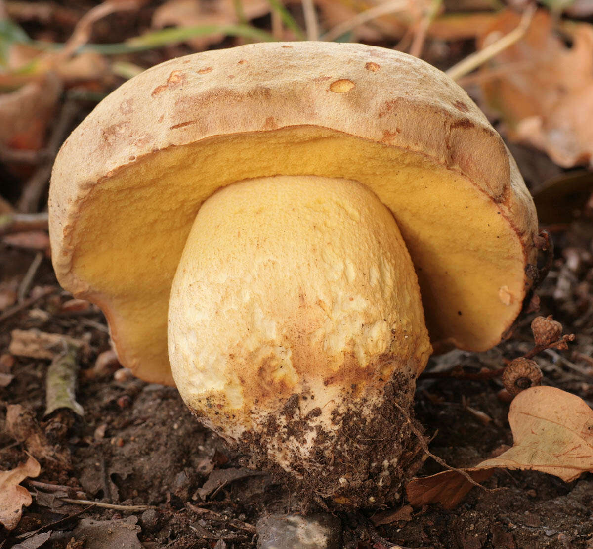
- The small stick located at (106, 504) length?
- around 2.6 centimetres
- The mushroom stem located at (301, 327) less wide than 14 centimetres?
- Yes.
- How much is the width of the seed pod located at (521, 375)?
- Close to 1.0 centimetres.
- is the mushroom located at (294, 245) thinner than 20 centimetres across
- Yes.
